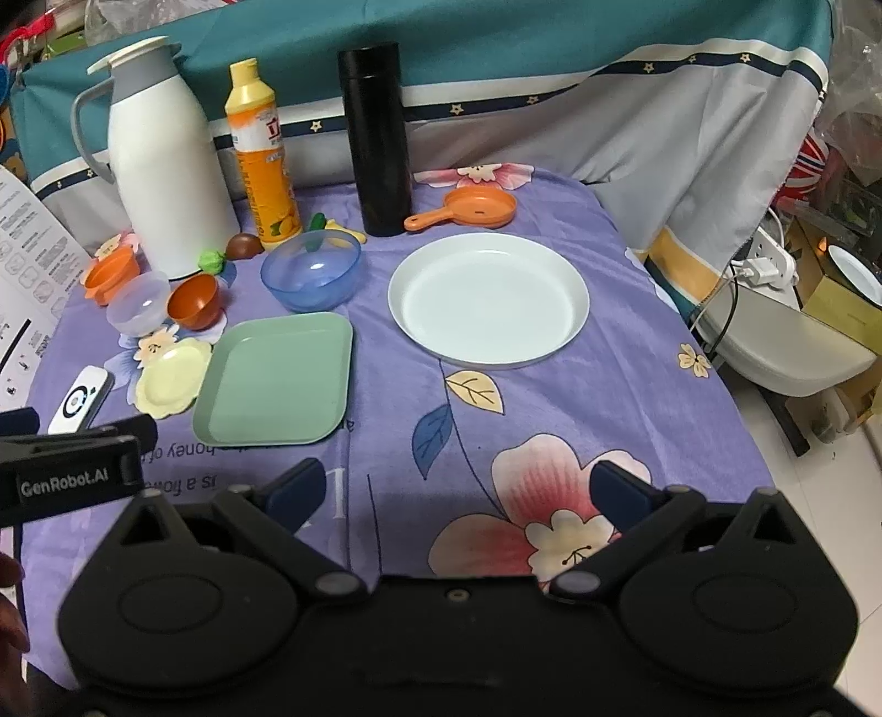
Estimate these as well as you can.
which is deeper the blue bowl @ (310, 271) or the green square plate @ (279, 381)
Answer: The blue bowl.
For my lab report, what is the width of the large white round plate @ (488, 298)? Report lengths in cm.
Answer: About 19.0 cm.
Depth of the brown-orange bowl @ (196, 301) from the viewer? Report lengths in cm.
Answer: About 37.9 cm.
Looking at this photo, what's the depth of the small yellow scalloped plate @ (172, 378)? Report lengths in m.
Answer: About 0.332 m.
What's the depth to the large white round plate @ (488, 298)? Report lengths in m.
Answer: About 0.392 m.
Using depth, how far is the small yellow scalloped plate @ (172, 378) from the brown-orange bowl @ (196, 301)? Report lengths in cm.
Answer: About 9.6 cm.
